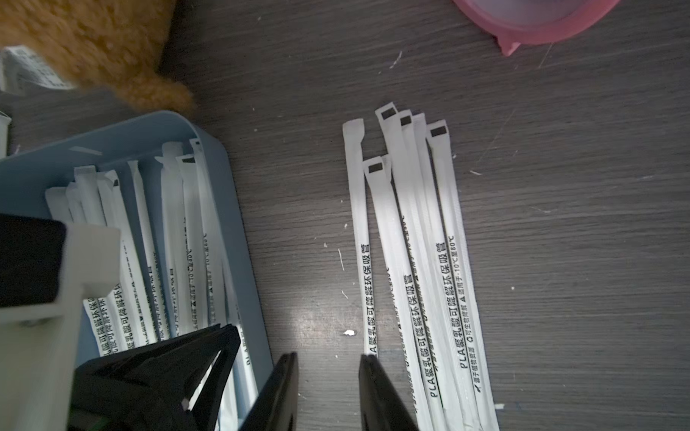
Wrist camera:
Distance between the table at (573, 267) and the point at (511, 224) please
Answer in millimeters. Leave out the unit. 47
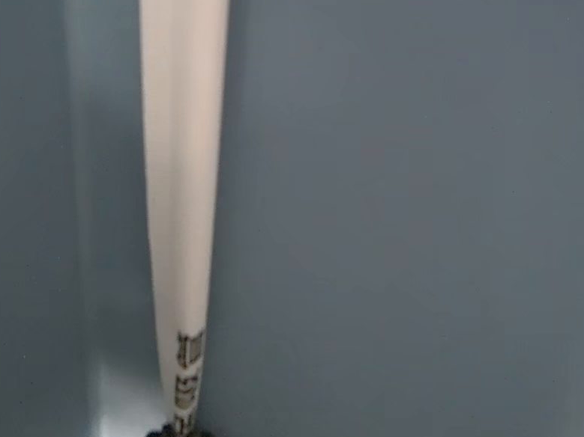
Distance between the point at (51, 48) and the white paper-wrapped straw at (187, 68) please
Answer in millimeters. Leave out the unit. 20
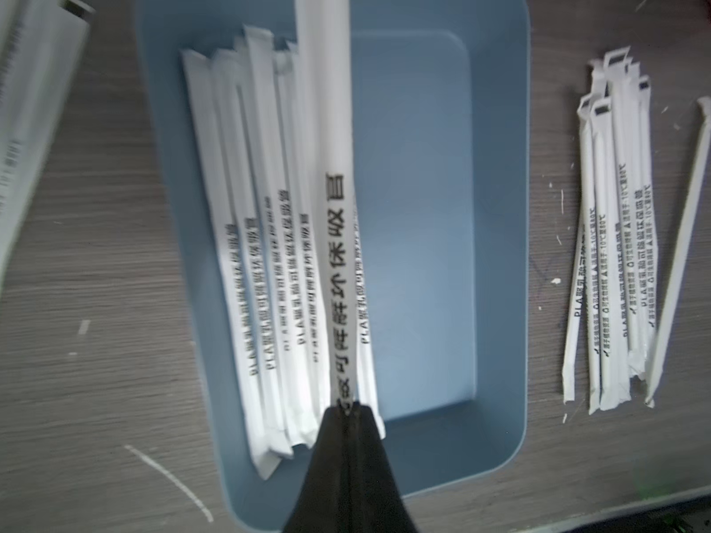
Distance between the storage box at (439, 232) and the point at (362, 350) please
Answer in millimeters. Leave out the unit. 90
